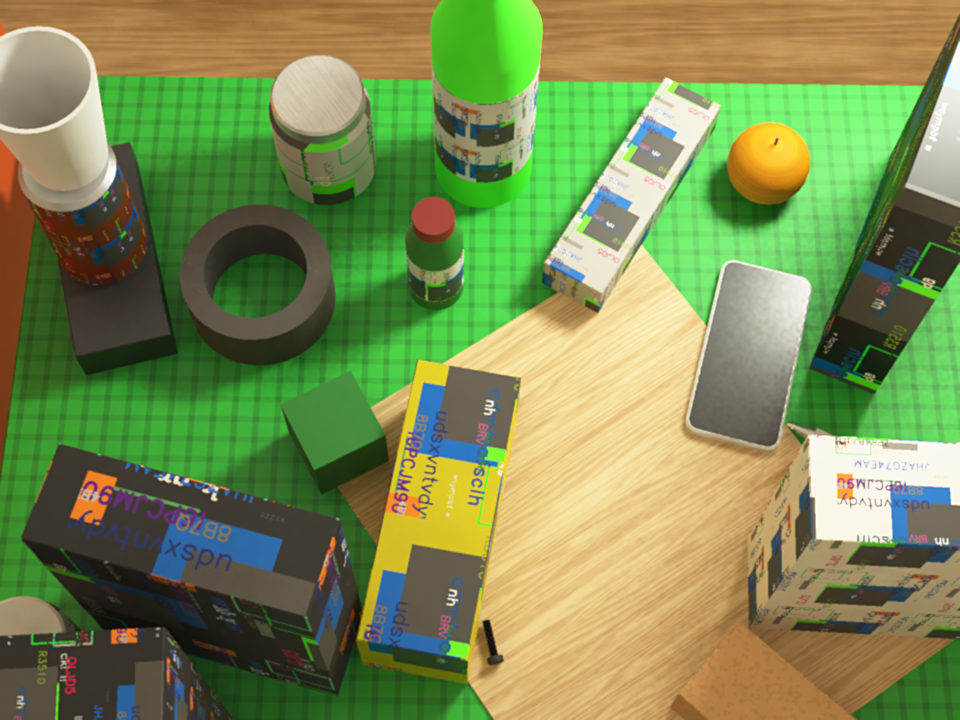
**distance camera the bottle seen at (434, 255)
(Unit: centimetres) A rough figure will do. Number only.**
111

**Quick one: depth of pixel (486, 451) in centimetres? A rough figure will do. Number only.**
107

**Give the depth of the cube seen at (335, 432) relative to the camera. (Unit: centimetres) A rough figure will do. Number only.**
109

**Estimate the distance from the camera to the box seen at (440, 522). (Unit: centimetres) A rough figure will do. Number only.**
105

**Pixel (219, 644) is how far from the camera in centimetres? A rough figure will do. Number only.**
102

